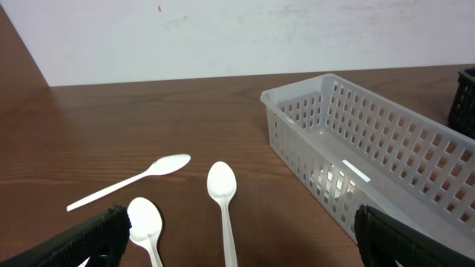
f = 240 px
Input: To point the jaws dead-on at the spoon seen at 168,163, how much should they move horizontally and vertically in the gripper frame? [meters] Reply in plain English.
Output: To center the spoon seen at 168,163 on the tool axis, the gripper moves 0.105 meters to the left and 0.125 meters down.
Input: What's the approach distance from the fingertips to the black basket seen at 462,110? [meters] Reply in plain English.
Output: The black basket seen at 462,110 lies ahead of the gripper tips, along the gripper axis, by 0.259 meters.
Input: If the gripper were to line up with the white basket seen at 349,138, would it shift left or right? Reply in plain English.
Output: Relative to the gripper, the white basket seen at 349,138 is on the right.
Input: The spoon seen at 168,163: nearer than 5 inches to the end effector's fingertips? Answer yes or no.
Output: no
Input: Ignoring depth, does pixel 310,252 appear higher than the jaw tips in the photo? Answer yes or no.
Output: No.
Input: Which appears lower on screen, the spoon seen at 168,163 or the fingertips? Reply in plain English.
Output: In the picture, the fingertips appear lower than the spoon seen at 168,163.
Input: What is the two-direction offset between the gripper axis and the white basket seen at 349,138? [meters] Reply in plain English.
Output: The alignment correction needed for the white basket seen at 349,138 in the end effector's frame is 0.166 meters to the right and 0.093 meters down.
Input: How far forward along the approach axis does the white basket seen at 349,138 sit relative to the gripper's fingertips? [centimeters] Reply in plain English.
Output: The along-axis distance from the fingertips to the white basket seen at 349,138 works out to 25.2 centimeters.
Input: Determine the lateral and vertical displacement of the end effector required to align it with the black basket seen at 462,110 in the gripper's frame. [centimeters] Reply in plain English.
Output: The in-plane displacement from the gripper axis to the black basket seen at 462,110 amounts to 32.7 centimeters to the right and 5.0 centimeters down.
